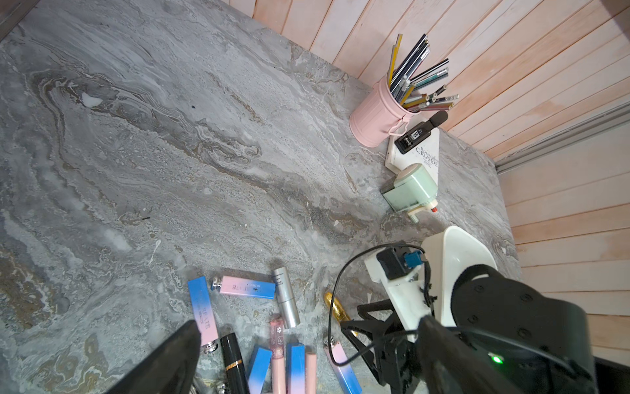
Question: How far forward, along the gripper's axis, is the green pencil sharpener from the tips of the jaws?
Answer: 30.5 cm.

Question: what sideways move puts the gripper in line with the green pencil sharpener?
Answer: Right 18.5 cm.

